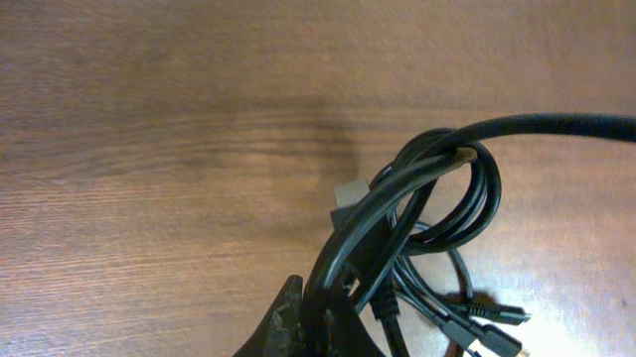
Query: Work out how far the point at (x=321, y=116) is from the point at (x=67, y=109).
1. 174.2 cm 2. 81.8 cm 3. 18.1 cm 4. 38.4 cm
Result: 3.
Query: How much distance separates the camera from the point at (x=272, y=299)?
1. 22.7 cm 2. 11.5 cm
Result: 1.
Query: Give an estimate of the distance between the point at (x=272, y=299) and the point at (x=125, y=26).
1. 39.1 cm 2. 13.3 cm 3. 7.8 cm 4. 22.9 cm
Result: 4.
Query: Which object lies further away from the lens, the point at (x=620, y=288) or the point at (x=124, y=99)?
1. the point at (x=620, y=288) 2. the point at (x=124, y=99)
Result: 1.
